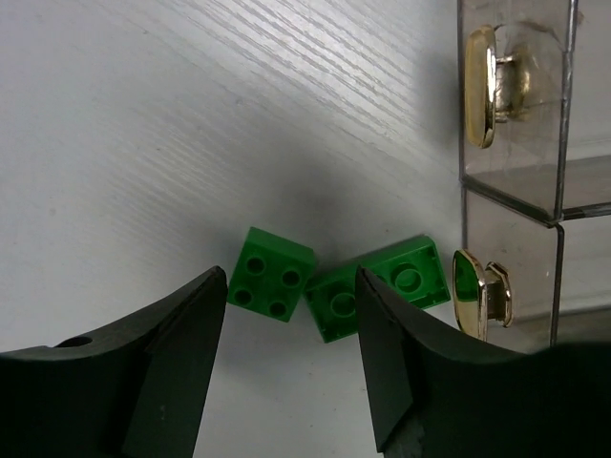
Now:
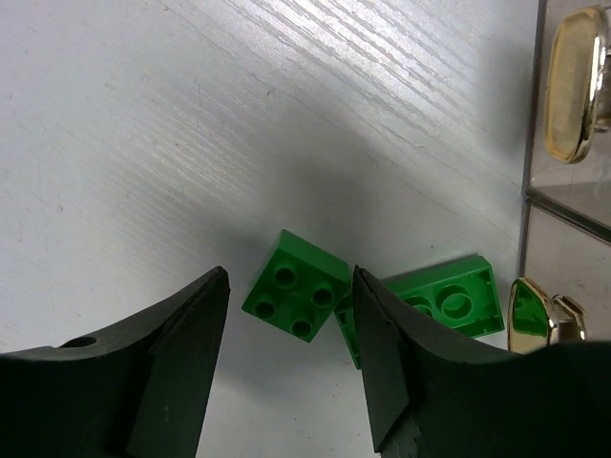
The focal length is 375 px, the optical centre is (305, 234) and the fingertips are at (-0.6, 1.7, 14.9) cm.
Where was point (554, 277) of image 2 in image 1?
[486, 248]
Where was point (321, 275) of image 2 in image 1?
[287, 260]
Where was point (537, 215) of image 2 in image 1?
[472, 197]
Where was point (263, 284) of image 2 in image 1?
[238, 274]
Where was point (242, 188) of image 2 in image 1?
[218, 185]
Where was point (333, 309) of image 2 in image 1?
[302, 289]
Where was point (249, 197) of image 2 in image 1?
[224, 193]
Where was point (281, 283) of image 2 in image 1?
[252, 271]
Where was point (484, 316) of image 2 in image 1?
[433, 289]
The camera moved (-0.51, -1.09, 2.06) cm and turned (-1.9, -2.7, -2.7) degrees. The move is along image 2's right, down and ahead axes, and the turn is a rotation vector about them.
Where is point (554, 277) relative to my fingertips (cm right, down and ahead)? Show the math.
Same point in image 1: (486, 248)
Lens distortion: small
Without the rotation = (486, 248) rotated by (1.9, 2.7, 2.7) degrees = (508, 245)
Shift in x = 508 - 554 = -46 px
Pixels from centre = 508 - 305 = 203 px
Depth = (focal length * move right - pixels from centre * move ahead) / shift = (375 * (-0.51) - 203 * 2.06) / (-46) = (-191.25 - 418.18) / (-46) = -609.43 / (-46) = 13.2 cm
Right of the camera = (x - centre x) * depth / focal length = (554 - 305) * 13.2 / 375 = 8.8 cm
Down from the camera = (y - centre y) * depth / focal length = (277 - 234) * 13.2 / 375 = 1.5 cm
From the fingertips = (right, down, depth) - fingertips = (8.8, 1.5, 13.2) - (-0.6, 1.7, 14.9) = (9.4, -0.2, -1.7) cm
Would closing now pinch that exact spot? no
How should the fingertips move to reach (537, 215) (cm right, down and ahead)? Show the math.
Same point in image 1: (472, 197)
Lens distortion: small
Without the rotation = (472, 197) rotated by (1.9, 2.7, 2.7) degrees = (496, 192)
Shift in x = 496 - 537 = -41 px
Pixels from centre = 496 - 305 = 191 px
Depth = (focal length * move right - pixels from centre * move ahead) / shift = (375 * (-0.51) - 191 * 2.06) / (-41) = (-191.25 - 393.46) / (-41) = -584.71 / (-41) = 14.3 cm
Right of the camera = (x - centre x) * depth / focal length = (537 - 305) * 14.3 / 375 = 8.8 cm
Down from the camera = (y - centre y) * depth / focal length = (215 - 234) * 14.3 / 375 = -0.7 cm
From the fingertips = (right, down, depth) - fingertips = (8.8, -0.7, 14.3) - (-0.6, 1.7, 14.9) = (9.4, -2.4, -0.6) cm
Would closing now pinch that exact spot? no
